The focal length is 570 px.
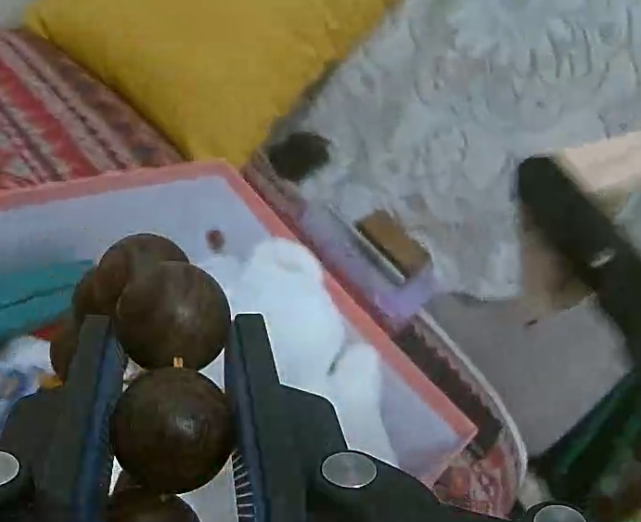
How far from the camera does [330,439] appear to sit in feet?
0.30

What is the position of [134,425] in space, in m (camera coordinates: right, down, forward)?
(-0.030, 0.029, 0.093)

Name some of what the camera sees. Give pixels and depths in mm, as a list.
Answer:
- beads (171, 379): 98 mm

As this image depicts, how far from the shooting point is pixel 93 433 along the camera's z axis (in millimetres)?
84

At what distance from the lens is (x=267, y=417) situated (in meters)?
0.09

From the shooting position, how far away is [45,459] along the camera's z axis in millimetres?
78

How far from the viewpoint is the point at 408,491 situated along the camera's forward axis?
7.8 centimetres

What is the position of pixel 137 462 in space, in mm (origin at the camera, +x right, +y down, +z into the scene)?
(-29, 35, 94)

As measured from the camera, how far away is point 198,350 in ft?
0.36

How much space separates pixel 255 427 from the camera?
9.0 cm

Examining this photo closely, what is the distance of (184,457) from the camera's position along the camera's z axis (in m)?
0.10
